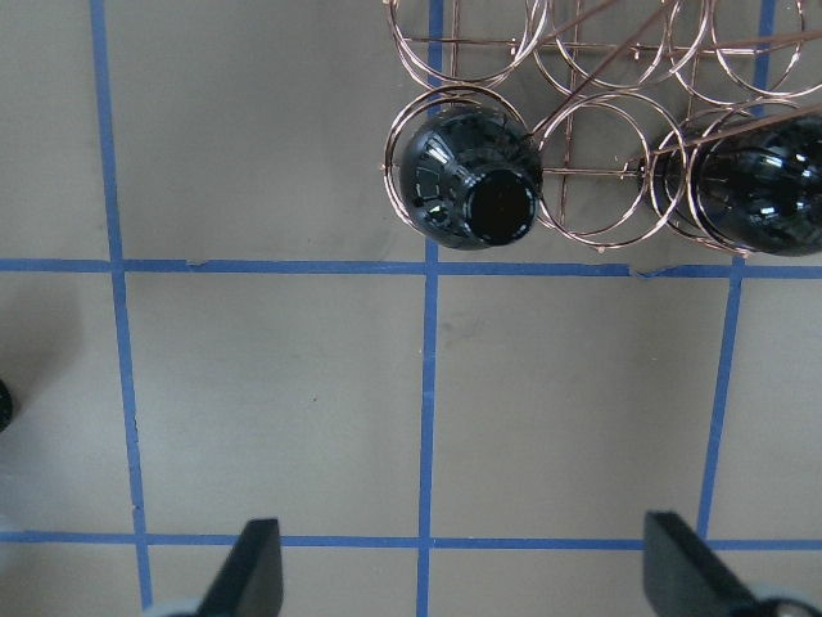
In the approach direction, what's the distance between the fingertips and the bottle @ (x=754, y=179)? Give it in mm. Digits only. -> 141
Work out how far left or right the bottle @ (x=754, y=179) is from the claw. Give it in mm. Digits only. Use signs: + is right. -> 155
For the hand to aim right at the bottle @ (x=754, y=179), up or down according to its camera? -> up
